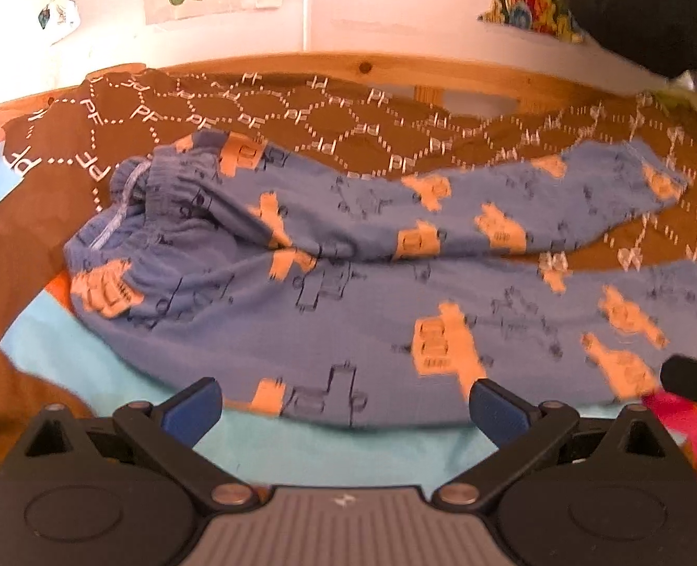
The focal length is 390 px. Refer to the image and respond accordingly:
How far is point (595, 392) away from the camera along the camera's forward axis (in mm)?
197

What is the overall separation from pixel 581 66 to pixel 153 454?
861 mm

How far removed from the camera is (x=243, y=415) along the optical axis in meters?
0.186

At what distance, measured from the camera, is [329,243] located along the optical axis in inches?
12.32

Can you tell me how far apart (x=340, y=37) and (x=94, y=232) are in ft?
1.777

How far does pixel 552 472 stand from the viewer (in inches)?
2.36

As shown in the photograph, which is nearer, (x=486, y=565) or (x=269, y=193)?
(x=486, y=565)

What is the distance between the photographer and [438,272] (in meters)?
0.319

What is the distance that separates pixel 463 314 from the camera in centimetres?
26.9

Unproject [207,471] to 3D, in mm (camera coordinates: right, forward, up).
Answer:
(-27, 65, -36)

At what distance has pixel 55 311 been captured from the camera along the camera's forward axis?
17.3 centimetres

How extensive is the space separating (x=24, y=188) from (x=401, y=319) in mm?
294

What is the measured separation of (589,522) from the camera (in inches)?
1.75

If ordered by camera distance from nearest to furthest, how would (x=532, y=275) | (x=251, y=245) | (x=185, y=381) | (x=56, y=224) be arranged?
(x=185, y=381) < (x=56, y=224) < (x=251, y=245) < (x=532, y=275)

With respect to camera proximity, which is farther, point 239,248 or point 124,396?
point 239,248

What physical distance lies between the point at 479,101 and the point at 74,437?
26.75 inches

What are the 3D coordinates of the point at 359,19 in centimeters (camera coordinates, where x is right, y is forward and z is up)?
(1.9, 55.3, 45.3)

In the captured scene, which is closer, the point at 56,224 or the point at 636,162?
the point at 56,224

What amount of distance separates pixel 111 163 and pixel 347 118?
1.046ft

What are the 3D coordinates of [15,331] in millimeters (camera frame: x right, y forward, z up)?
(-168, 140, -24)

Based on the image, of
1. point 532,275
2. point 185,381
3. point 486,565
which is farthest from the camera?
point 532,275

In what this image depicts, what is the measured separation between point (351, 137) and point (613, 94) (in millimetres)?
535

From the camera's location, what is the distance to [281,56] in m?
0.529
